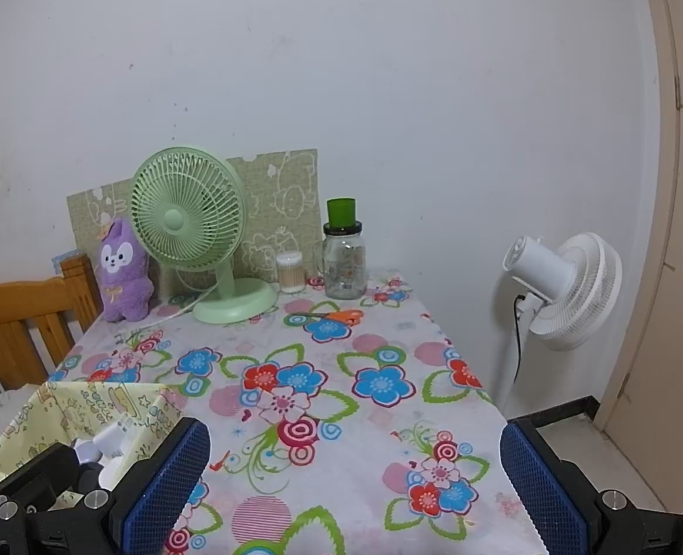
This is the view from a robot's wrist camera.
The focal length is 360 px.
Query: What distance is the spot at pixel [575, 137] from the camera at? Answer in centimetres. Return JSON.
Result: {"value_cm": 76.7}
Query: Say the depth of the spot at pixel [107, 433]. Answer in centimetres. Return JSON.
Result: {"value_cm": 30.2}
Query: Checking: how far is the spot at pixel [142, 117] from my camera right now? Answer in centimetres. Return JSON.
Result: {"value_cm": 63.8}
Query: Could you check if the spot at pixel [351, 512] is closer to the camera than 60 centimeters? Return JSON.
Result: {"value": true}
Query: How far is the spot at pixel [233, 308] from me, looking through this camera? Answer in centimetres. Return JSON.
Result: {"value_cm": 65.2}
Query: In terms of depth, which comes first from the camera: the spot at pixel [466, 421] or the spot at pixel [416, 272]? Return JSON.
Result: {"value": "spot at pixel [466, 421]"}
